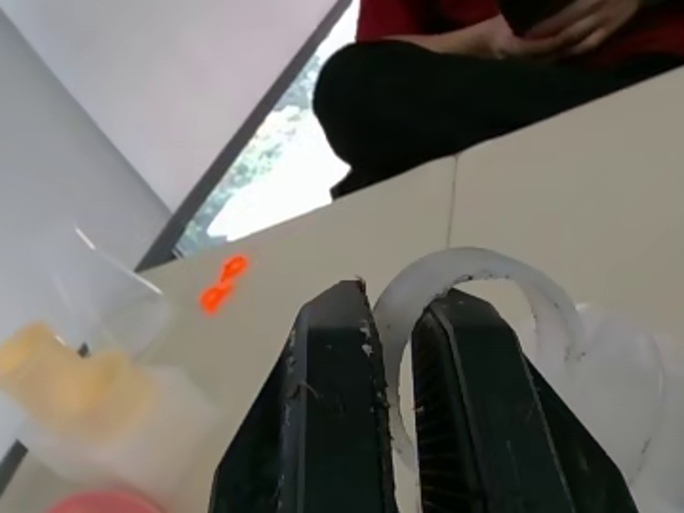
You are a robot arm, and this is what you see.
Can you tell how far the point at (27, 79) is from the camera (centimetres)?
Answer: 90.6 centimetres.
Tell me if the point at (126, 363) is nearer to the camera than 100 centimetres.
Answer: Yes.
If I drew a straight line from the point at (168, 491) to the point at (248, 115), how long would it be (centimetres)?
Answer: 86.2 centimetres.
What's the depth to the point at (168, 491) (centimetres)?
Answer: 47.6 centimetres.
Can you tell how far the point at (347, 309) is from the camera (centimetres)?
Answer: 8.5 centimetres.
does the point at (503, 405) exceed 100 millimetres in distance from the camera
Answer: No.
